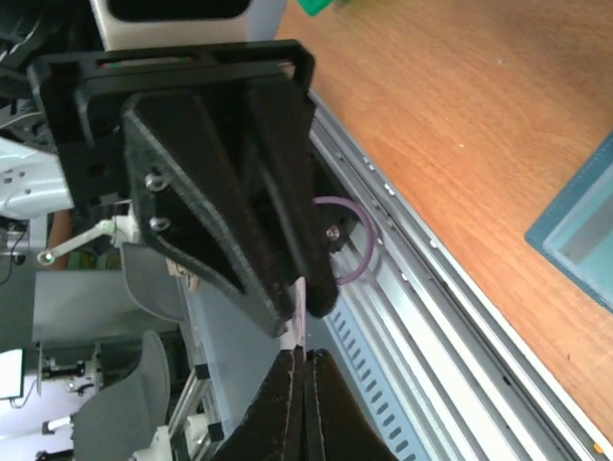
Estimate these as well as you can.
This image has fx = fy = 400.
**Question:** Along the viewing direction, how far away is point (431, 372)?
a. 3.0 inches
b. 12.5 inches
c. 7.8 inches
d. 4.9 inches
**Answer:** b

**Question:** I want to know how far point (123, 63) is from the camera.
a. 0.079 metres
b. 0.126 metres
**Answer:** b

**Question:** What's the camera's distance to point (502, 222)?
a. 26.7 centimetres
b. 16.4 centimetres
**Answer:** a

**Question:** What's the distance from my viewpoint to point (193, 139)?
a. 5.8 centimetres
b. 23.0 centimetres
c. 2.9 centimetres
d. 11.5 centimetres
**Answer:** d

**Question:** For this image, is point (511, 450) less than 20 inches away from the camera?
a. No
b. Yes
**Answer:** b

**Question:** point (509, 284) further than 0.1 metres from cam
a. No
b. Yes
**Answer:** b

